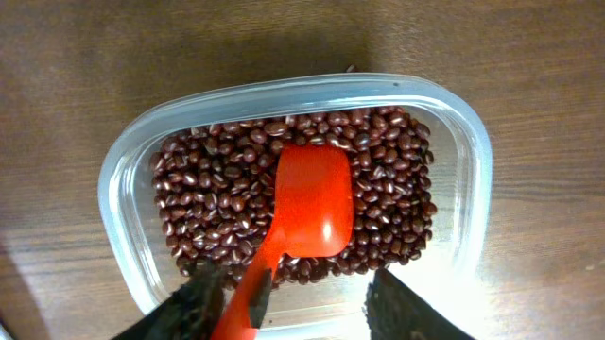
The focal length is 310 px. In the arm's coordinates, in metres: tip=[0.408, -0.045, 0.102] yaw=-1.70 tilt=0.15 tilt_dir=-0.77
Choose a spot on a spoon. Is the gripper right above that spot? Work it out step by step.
Spoon: pixel (312, 226)
Spot straight below the gripper: (291, 222)
Gap right in the image ≈ 0.009 m
Gap up in the image ≈ -0.002 m
Image right, in the arm's axes = (cos(yaw), sin(yaw)) = (cos(-1.70), sin(-1.70)) = (-0.129, -0.992)
Image up, in the arm's axes = (-sin(yaw), cos(yaw)) = (0.992, -0.129)
Move = gap right · image right + gap up · image up = 0.009 · (-0.129, -0.992) + (-0.002) · (0.992, -0.129) = (-0.003, -0.009) m
Goal = tip + move = (0.408, -0.045) + (-0.003, -0.009) = (0.405, -0.054) m
Length of the move = √((-0.003)² + (-0.009)²) = 0.009 m
Lined up (within 0.02 m)? 0.009 < 0.02, so yes
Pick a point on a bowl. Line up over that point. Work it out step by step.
Bowl: pixel (316, 310)
Spot straight below the gripper: (291, 222)
Gap right in the image ≈ 0.023 m
Gap up in the image ≈ -0.117 m
Image right, in the arm's axes = (cos(yaw), sin(yaw)) = (cos(-1.70), sin(-1.70)) = (-0.129, -0.992)
Image up, in the arm's axes = (-sin(yaw), cos(yaw)) = (0.992, -0.129)
Move = gap right · image right + gap up · image up = 0.023 · (-0.129, -0.992) + (-0.117) · (0.992, -0.129) = (-0.119, -0.008) m
Goal = tip + move = (0.408, -0.045) + (-0.119, -0.008) = (0.289, -0.053) m
Length of the move = √((-0.119)² + (-0.008)²) = 0.119 m
Lined up already (within 0.02 m)? 0.119 ≥ 0.02, so no
